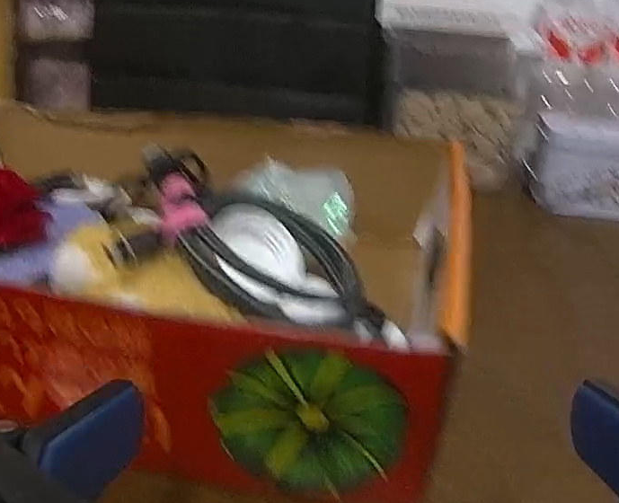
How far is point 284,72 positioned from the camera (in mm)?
531

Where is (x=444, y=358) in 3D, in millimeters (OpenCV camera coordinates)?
(37, 30, 180)

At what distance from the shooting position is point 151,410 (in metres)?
0.209

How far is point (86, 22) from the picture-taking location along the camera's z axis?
568 millimetres

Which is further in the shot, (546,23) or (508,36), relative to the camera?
(546,23)

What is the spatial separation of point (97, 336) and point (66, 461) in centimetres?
10.1

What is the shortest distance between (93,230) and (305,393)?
0.124m

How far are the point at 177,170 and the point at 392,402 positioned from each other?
14.1 cm

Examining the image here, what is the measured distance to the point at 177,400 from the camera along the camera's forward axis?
0.670ft

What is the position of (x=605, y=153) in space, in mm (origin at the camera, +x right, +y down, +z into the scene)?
(224, -74, 470)

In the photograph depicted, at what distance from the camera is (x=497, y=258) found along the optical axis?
412mm

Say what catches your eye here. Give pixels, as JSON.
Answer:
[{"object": "cable", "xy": [289, 258]}]

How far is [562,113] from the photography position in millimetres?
534

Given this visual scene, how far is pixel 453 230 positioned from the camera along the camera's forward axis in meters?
0.257

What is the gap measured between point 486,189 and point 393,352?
1.221 ft

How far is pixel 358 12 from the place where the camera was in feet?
1.622

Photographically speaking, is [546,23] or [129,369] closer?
[129,369]

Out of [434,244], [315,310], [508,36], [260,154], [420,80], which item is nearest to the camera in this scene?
[315,310]
